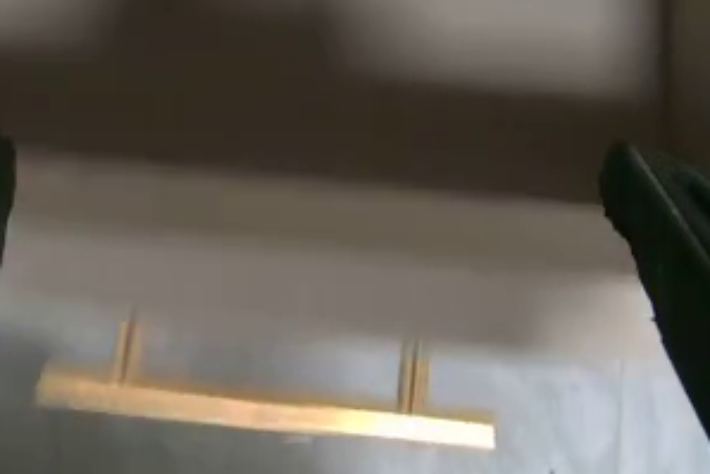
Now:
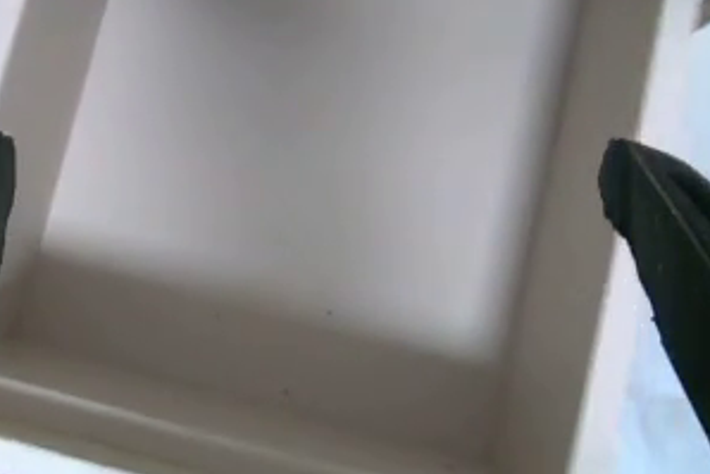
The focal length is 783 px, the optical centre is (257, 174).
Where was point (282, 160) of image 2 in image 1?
[232, 374]
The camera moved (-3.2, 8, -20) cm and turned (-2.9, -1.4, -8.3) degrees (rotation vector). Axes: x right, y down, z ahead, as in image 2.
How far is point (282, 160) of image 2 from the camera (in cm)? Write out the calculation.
In image 1: (232, 374)
Lens distortion: small
Corrected for the turn = (232, 374) rotated by (2.9, 1.4, 8.3) degrees = (226, 328)
Shift in y = 328 - 160 = 168 px
Pixels from centre = 328 - 174 = 154 px
Depth = (focal length * move down - pixels from centre * move ahead) / shift = (783 * 8 - 154 * (-20)) / 168 = (6264 - (-3080)) / 168 = 9344 / 168 = 55.6 cm
